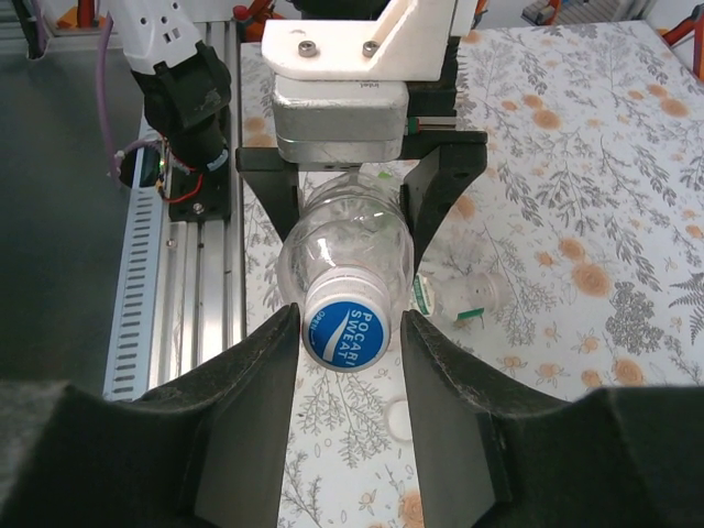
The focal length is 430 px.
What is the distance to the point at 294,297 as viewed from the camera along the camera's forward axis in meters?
0.183

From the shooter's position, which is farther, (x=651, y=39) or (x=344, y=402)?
(x=651, y=39)

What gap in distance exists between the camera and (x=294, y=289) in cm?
18.2

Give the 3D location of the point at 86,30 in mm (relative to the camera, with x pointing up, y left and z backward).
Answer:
(372, 429, -687)

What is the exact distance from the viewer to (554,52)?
2.310 ft

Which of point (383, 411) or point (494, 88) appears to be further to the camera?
point (494, 88)

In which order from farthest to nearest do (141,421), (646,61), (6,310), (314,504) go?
(646,61), (6,310), (314,504), (141,421)

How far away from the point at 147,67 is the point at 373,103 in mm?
363

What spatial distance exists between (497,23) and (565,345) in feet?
2.112

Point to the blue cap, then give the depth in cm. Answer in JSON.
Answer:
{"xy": [347, 333], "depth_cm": 13.9}

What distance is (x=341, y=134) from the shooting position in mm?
137

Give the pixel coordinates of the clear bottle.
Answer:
[347, 259]

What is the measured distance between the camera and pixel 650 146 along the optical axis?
23.39 inches

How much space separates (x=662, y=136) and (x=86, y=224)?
0.767m

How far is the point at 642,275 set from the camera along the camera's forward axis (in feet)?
1.591

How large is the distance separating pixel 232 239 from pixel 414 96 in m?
0.394

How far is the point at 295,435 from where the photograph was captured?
0.387 metres

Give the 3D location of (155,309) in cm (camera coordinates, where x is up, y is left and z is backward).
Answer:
(-4.9, 20.6, -44.7)

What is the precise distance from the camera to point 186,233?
497 millimetres
